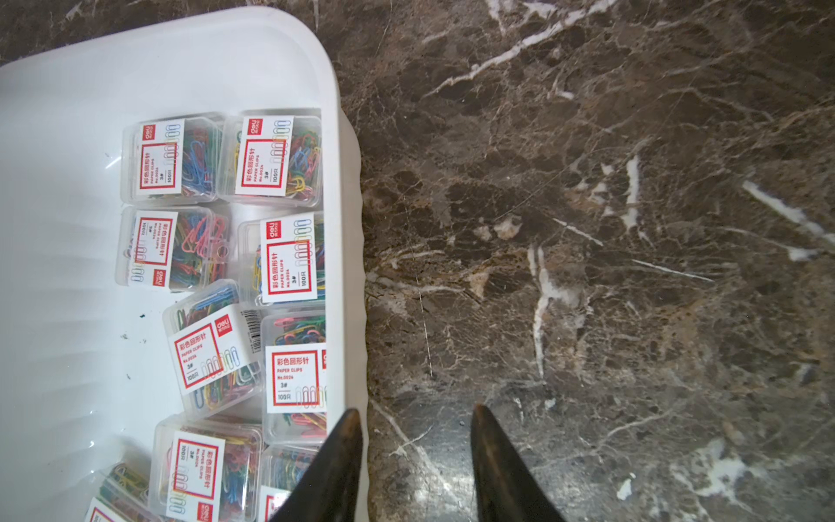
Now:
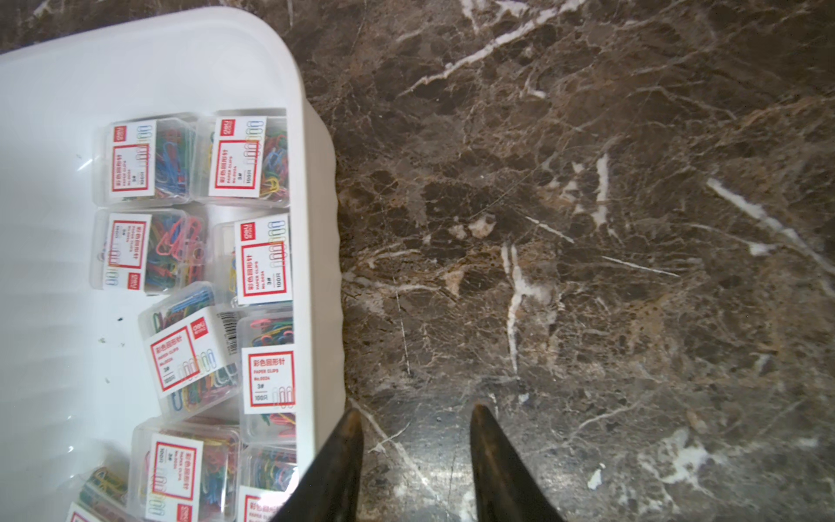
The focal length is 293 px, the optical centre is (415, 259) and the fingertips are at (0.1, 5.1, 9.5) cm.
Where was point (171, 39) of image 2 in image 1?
[206, 39]
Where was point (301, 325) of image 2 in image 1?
[333, 324]
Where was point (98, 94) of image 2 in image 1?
[129, 93]
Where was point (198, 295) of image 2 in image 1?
[222, 292]
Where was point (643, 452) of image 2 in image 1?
[676, 462]
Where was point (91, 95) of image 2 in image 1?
[123, 94]
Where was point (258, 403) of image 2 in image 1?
[280, 402]
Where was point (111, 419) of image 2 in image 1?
[133, 415]
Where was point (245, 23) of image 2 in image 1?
[283, 23]
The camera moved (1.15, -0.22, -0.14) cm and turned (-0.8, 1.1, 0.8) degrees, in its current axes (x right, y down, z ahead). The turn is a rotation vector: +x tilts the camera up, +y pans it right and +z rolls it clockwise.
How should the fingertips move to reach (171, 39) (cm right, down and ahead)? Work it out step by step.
Same point in image 1: (206, 39)
Lens distortion: small
Without the rotation = (206, 39) rotated by (0.8, -1.1, -0.8) degrees = (192, 32)
Parallax in x = 192 − 171 = 21 px
Pixels from centre = 192 − 415 = -223 px
Depth = (focal length × move right − pixels from centre × move ahead) / parallax = (293 × 1.15 − (-223) × (-0.14)) / 21 = (336.95 − 31.22) / 21 = 305.73 / 21 = 14.6 cm
Right of the camera ≈ -12.2 cm
Down from the camera ≈ -10.3 cm
From the fingertips = (right, down, depth) − fingertips = (-12.2, -10.3, 14.6) − (0.1, 5.1, 9.5) = (-12.3, -15.4, 5.1) cm
Would closing now pinch that exact spot? no
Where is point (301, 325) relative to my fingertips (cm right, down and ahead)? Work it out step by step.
Same point in image 1: (333, 324)
Lens distortion: small
Without the rotation = (333, 324) rotated by (0.8, -1.1, -0.8) degrees = (328, 321)
Parallax in x = 328 − 301 = 27 px
Pixels from centre = 328 − 415 = -87 px
Depth = (focal length × move right − pixels from centre × move ahead) / parallax = (293 × 1.15 − (-87) × (-0.14)) / 27 = (336.95 − 12.18) / 27 = 324.77 / 27 = 12.0 cm
Right of the camera ≈ -4.7 cm
Down from the camera ≈ 2.5 cm
From the fingertips = (right, down, depth) − fingertips = (-4.7, 2.5, 12.0) − (0.1, 5.1, 9.5) = (-4.8, -2.6, 2.5) cm
Would closing now pinch that exact spot? no
